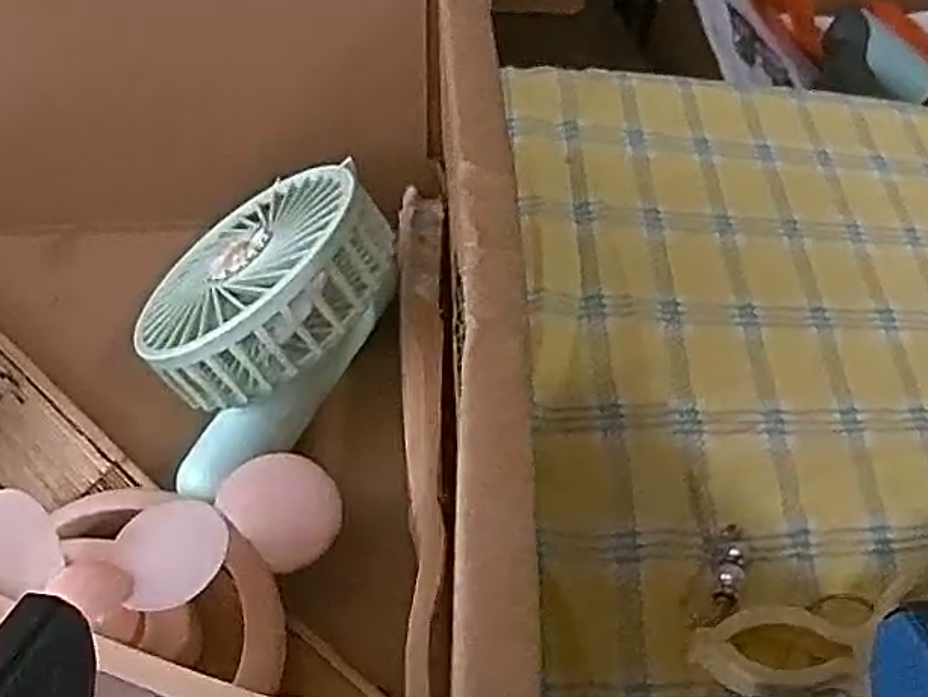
- For someone facing the lens head-on, which arm, left or right, would have to reach across their body to touch the fan? Format: JSON
- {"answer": "left"}
- Would it be wrong to say the fan is in the right half of the picture? Format: JSON
- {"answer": "yes"}
